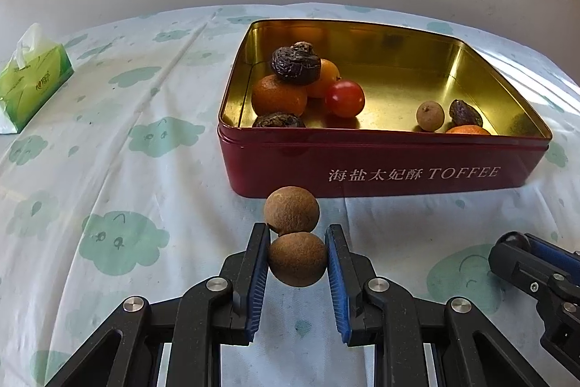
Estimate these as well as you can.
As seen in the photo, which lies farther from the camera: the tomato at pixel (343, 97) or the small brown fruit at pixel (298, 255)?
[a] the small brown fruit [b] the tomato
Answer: b
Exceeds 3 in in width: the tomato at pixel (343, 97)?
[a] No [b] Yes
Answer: a
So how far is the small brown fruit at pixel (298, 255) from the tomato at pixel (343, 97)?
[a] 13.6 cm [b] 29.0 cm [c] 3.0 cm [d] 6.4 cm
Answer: a
